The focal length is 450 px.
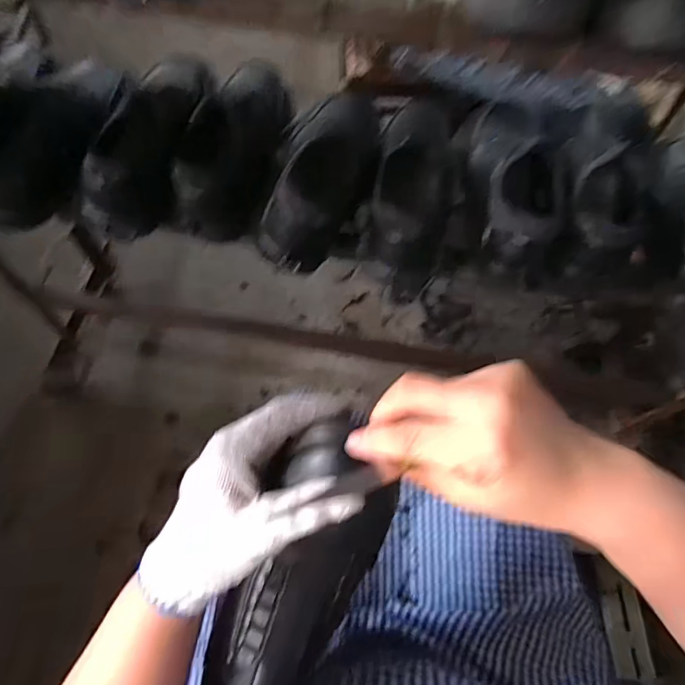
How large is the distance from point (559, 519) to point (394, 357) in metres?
0.948

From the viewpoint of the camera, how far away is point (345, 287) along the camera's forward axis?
49.32 inches

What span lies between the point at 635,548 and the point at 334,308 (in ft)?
3.313

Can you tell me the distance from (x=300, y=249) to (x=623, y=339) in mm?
856

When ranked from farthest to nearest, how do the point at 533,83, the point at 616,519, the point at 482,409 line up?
the point at 533,83, the point at 616,519, the point at 482,409

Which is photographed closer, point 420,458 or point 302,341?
point 420,458

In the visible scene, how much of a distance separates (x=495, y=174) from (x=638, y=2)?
0.238 meters

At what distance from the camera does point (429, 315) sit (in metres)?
1.221

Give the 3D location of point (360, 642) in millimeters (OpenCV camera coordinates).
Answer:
(19, 303, 456)

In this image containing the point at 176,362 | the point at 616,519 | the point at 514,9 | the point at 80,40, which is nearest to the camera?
the point at 616,519

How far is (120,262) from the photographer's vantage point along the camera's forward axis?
3.682 ft

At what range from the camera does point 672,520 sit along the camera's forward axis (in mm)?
258

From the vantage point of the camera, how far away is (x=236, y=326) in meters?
1.189

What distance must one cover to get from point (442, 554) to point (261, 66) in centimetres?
67.1

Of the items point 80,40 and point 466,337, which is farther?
point 466,337

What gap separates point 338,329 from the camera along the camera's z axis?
1.213m

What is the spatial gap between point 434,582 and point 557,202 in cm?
46.0

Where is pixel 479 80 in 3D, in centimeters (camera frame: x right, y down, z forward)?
(24.6, -47.1, 81.2)

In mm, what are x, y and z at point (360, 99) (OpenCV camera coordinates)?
(24, -326, 606)

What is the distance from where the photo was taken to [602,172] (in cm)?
62.6

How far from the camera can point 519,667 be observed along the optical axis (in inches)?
17.74

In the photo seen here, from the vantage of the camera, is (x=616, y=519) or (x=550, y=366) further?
(x=550, y=366)

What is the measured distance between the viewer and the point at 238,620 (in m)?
0.298
